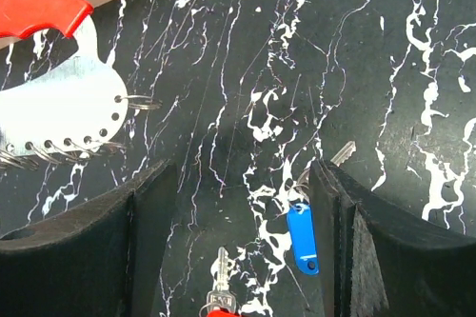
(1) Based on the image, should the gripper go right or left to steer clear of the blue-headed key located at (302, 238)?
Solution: Left
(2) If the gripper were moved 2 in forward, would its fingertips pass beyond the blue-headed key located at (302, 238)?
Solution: Yes
